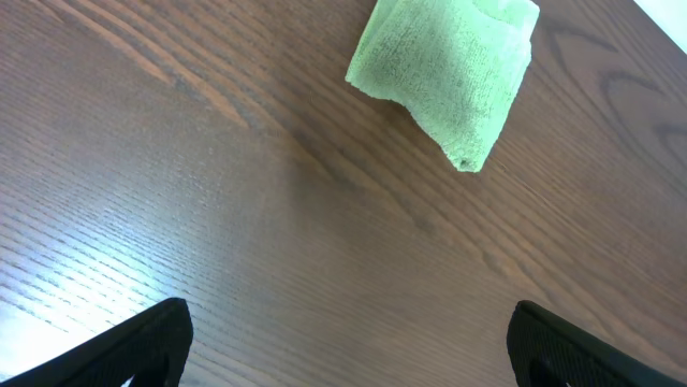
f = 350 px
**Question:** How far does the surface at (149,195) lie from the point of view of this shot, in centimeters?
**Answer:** It's roughly 24.6 centimeters from the lens.

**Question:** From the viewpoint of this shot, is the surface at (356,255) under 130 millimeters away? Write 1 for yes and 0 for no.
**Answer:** 0

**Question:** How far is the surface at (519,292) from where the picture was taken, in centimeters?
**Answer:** 34.5 centimeters from the camera.

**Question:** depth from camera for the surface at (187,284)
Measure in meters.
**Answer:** Its depth is about 0.254 meters.

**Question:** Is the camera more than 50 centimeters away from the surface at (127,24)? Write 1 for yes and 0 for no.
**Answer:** 0

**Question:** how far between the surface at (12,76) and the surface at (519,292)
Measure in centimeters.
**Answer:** Just about 44.1 centimeters.

